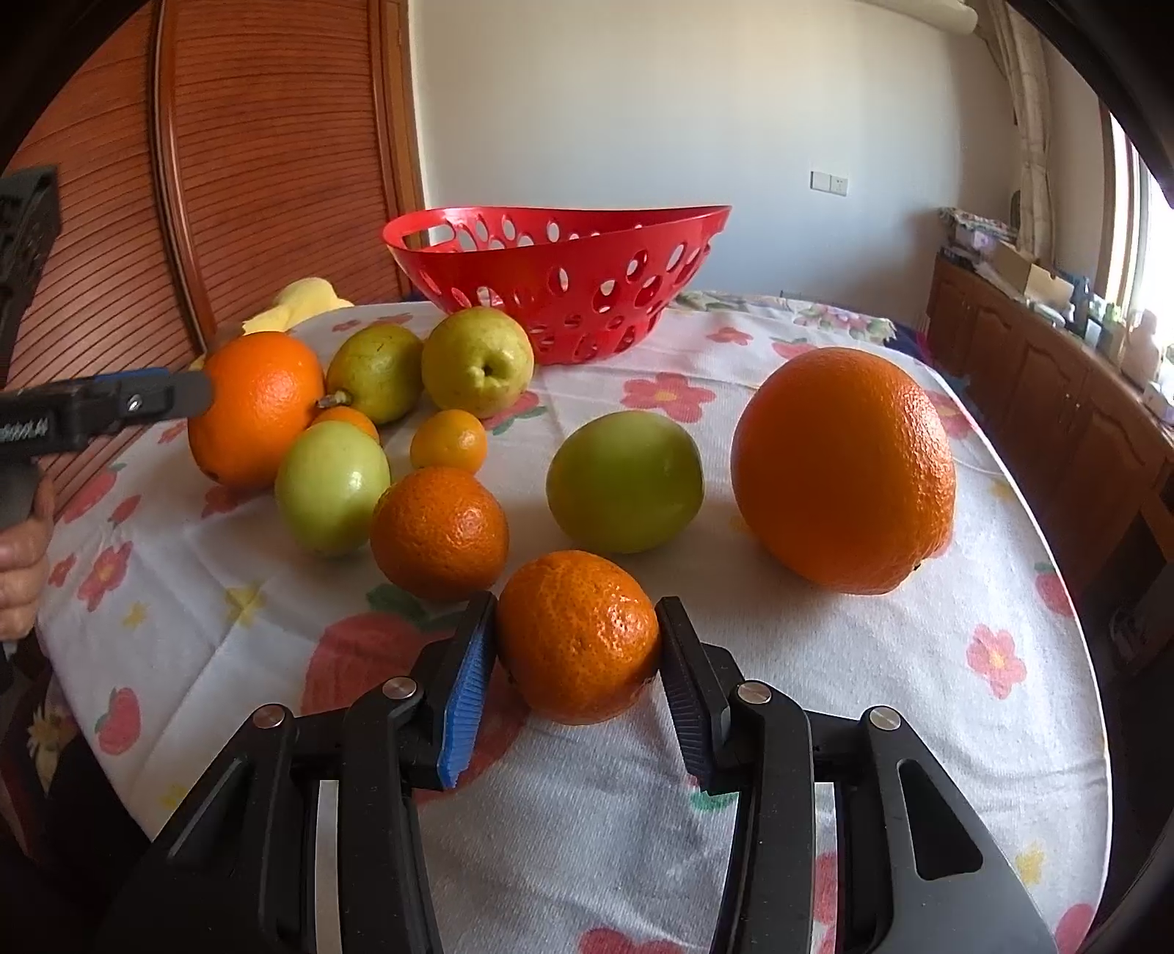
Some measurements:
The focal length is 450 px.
In standard image pixel coordinates, would the check x(the tangerine located at (578, 637)) > x(the green fruit located at (332, 486)) pass? Return JSON.
Answer:
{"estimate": "yes"}
Would turning the camera right swing it toward or away from the green fruit located at (332, 486)? Return JSON.
Answer:
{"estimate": "away from"}
